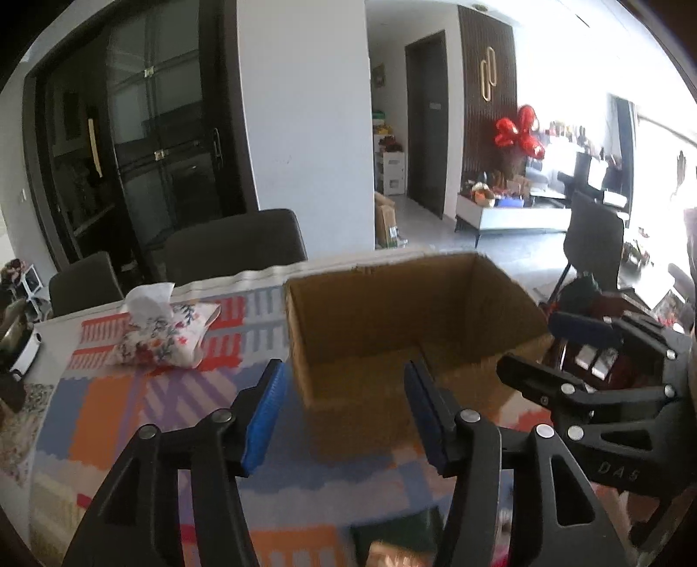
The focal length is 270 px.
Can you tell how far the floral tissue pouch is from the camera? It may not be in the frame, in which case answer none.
around 34.2 cm
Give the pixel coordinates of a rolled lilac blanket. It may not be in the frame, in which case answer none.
none
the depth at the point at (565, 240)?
around 109.6 cm
